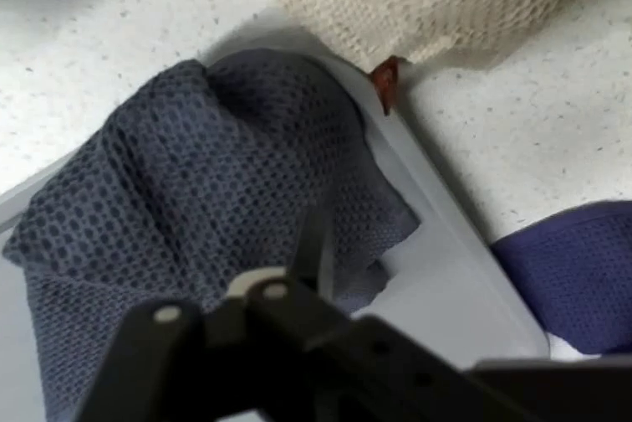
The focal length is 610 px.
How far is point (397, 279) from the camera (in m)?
0.35
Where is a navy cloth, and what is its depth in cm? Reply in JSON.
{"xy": [170, 210], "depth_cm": 23.4}
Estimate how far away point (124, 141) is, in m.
0.22
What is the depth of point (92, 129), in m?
0.28
